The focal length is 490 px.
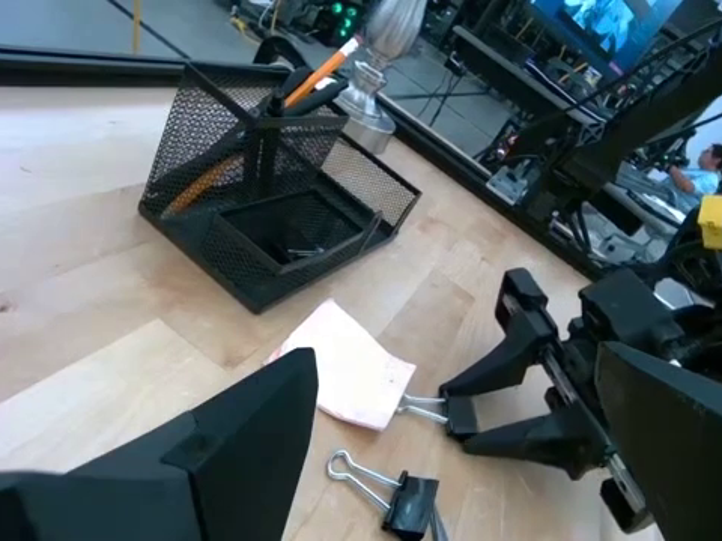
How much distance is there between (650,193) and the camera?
3.486 ft

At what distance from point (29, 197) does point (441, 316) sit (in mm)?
282

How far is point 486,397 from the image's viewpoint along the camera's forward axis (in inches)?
13.57

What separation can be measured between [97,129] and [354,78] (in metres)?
0.333

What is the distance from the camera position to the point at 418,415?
0.973 ft

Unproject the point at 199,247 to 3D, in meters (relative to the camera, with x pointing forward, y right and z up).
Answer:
(0.306, -0.097, 0.014)

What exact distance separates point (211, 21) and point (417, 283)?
11.933ft

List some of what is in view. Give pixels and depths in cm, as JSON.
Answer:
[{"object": "orange pencil", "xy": [318, 72], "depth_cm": 33.6}]

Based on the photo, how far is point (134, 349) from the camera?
0.240m

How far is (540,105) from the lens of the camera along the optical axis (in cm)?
122.7

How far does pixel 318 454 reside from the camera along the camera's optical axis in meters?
0.242

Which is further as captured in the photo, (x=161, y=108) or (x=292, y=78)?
(x=161, y=108)

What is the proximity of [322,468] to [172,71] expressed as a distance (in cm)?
39.0

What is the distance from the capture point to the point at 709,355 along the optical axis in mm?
275

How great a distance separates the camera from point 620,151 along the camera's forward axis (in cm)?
59.3

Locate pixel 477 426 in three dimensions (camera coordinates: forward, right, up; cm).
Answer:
(30.3, 7.5, -9.9)

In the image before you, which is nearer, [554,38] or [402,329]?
[402,329]
